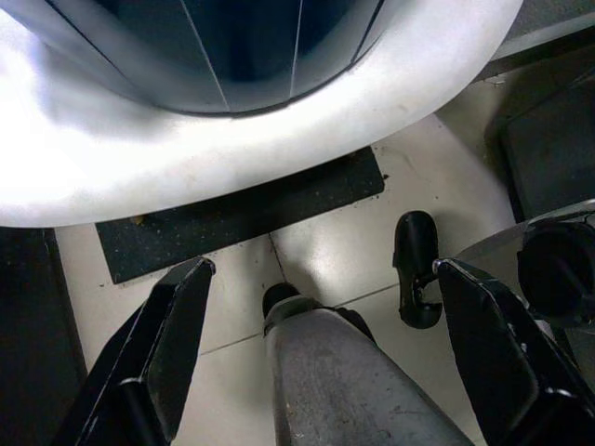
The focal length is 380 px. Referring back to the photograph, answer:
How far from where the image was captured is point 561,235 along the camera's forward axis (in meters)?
0.286

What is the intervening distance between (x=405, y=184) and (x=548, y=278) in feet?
1.251

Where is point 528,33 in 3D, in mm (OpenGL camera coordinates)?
(348, 281, -565)

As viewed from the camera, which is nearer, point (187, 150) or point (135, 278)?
point (187, 150)

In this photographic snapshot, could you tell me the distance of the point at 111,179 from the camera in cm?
24.2

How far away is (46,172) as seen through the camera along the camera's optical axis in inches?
9.34

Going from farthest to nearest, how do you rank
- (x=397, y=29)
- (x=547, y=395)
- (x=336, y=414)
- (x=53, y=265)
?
1. (x=53, y=265)
2. (x=397, y=29)
3. (x=336, y=414)
4. (x=547, y=395)

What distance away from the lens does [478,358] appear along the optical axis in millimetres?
88

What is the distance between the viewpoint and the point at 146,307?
0.270 ft

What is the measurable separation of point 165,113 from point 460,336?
0.725ft

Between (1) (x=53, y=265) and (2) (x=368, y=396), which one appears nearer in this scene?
(2) (x=368, y=396)

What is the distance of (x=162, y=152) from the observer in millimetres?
245

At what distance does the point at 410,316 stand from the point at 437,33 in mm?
492

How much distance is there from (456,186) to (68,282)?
2.290ft

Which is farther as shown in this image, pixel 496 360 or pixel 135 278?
pixel 135 278

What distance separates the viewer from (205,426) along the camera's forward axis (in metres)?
0.633

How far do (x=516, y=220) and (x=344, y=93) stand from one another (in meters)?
0.544

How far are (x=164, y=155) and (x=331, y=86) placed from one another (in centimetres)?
11.7

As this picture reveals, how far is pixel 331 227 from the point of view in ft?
2.162

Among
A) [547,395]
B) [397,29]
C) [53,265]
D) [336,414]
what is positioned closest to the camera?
[547,395]

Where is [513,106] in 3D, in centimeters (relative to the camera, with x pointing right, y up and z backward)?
(39.6, 21.0, -68.6)

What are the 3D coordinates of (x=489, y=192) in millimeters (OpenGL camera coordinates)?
(339, 50, -664)

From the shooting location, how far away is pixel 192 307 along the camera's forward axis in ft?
0.315
